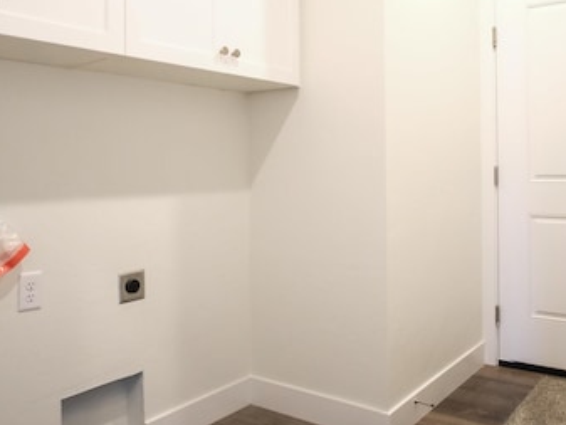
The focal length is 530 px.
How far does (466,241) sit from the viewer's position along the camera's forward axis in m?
2.72

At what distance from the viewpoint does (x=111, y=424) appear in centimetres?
210

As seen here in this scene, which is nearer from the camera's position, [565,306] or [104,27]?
[104,27]

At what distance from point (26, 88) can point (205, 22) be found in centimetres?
63

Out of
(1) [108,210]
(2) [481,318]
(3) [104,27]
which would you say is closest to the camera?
(3) [104,27]

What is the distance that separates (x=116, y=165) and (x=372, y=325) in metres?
1.15

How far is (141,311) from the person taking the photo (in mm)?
2090

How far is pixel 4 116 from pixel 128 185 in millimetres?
479

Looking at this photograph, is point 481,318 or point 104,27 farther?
point 481,318

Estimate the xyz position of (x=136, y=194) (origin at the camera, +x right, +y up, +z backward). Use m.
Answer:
(-0.55, 0.07, -2.06)

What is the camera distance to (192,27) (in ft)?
6.04

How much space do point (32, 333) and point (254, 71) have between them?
1.20 metres

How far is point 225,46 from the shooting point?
1.95 m

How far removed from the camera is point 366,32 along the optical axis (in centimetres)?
207

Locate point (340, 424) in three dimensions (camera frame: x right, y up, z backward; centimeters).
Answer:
(24, -87, -224)

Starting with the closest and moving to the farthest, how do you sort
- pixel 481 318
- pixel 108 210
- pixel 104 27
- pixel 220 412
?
pixel 104 27
pixel 108 210
pixel 220 412
pixel 481 318

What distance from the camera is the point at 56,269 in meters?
1.84

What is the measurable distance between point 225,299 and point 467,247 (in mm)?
1274

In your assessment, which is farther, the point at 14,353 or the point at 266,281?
the point at 266,281

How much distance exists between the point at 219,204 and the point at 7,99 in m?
0.94

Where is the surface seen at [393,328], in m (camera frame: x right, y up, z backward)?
(0.45, -0.46, -2.14)

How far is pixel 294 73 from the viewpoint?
7.40 ft

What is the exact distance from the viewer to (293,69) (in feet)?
7.37
